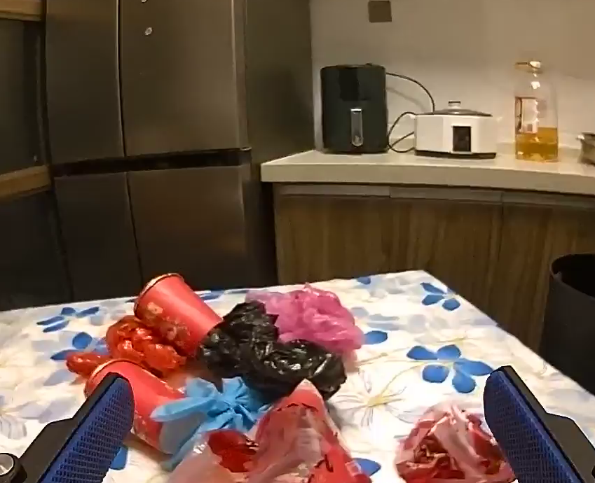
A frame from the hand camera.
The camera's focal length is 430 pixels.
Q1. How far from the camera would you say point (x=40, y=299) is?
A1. 50.9 in

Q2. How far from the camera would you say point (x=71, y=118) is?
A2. 45.0 in

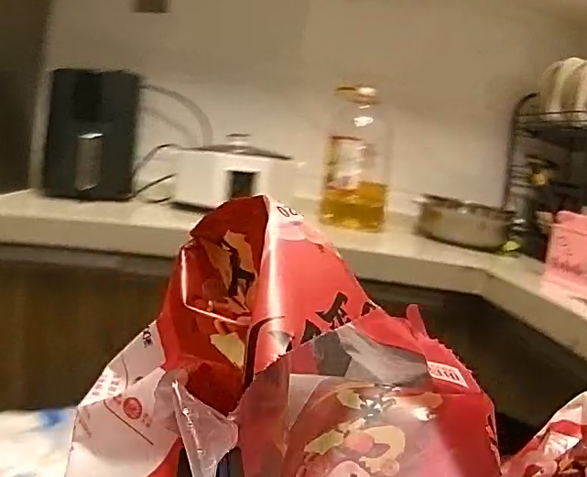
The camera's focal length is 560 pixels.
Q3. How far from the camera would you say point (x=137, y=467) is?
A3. 4.1 in

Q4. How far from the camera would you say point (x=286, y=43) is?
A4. 55.9 in

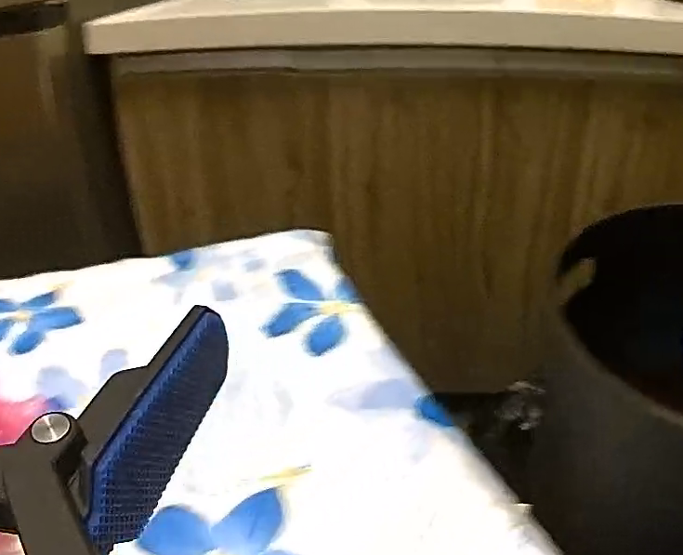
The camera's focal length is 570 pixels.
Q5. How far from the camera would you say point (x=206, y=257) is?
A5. 19.2 in

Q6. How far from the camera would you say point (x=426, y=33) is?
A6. 26.9 in

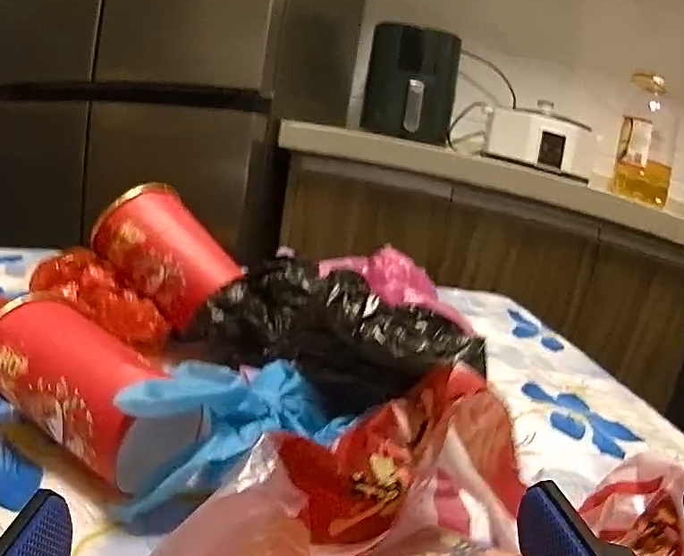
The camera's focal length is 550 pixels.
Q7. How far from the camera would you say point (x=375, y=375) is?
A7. 8.4 in

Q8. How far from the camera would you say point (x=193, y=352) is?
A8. 12.7 in

